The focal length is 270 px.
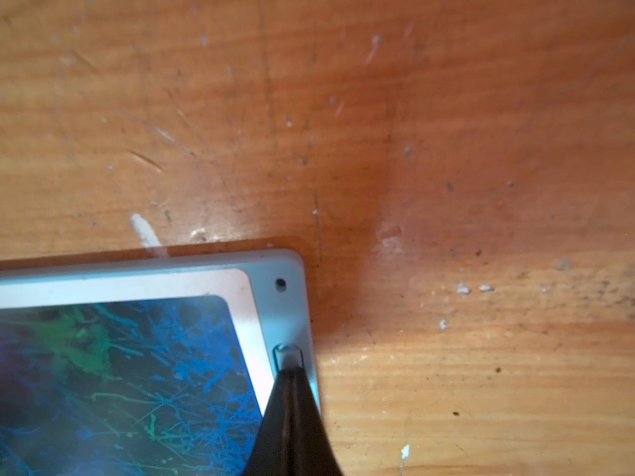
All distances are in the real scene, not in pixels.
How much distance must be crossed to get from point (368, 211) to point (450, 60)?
34 mm

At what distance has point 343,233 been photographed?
7.5cm

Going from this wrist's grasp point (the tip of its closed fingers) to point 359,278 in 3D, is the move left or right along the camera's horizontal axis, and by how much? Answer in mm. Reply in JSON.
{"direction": "right", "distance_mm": 21}

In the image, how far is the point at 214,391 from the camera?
0.10 meters

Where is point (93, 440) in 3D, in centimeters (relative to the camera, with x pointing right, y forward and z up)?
(-10.6, 11.8, -8.9)

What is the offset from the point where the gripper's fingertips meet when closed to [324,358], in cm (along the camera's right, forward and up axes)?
(1.0, 0.5, 0.8)

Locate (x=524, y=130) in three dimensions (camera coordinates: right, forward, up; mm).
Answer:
(47, 65, 23)

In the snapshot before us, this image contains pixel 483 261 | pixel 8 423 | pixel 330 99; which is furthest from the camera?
pixel 8 423

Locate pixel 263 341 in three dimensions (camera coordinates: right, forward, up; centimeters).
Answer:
(-1.9, 8.9, -3.2)

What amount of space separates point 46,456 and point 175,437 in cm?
7.5

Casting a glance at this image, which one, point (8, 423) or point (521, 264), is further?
point (8, 423)

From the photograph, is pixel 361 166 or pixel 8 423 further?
pixel 8 423

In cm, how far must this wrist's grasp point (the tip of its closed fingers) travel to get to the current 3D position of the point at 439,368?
5.4

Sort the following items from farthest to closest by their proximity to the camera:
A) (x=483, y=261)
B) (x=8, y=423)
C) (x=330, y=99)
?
1. (x=8, y=423)
2. (x=483, y=261)
3. (x=330, y=99)

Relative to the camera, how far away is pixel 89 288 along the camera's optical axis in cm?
7.7

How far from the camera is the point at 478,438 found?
5.03 inches

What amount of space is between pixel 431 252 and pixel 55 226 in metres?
0.11

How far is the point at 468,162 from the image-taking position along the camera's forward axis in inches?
2.65

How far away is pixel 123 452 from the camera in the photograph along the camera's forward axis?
0.12 metres

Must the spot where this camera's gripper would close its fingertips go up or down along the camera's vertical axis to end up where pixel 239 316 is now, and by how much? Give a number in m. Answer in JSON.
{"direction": "up", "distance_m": 0.026}

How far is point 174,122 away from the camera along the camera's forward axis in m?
0.06

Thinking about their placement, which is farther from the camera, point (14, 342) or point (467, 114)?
point (14, 342)

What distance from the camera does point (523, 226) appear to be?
7.7 cm

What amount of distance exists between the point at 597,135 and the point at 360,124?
5.3 cm

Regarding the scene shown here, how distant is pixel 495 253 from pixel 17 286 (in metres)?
0.14

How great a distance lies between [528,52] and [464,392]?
107 millimetres

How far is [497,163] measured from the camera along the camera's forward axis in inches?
2.68
